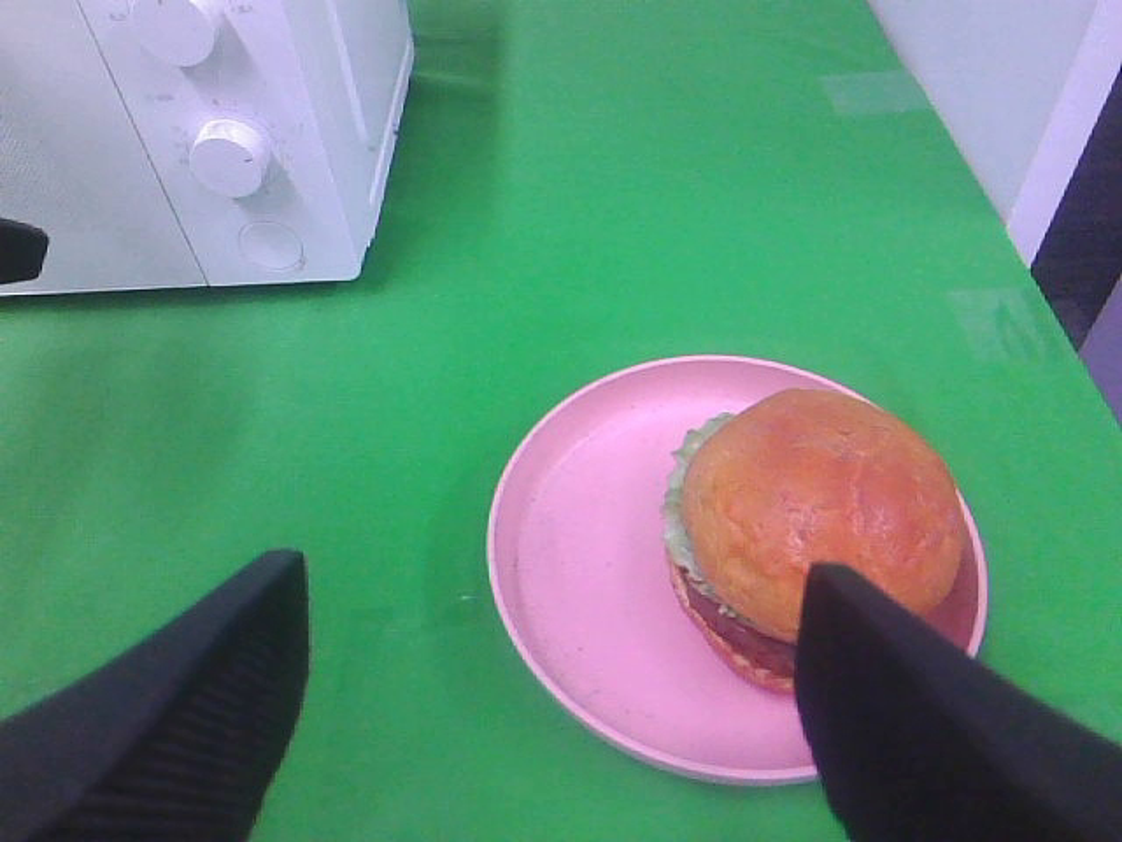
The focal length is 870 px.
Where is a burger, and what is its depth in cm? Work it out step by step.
Position in the image: (816, 528)
Edges: (671, 569), (957, 499)
Span in pixels = sqrt((957 - 671)^2 + (569 - 499)^2) = 294 px
True span: about 11.1 cm
Depth = focal length * true span / span in pixels = 870 * 11.1 / 294 = 32.8 cm
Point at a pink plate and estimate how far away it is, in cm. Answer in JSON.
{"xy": [579, 562], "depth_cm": 40.2}
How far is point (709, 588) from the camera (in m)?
0.34
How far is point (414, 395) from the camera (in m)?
0.48
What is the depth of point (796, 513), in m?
0.31
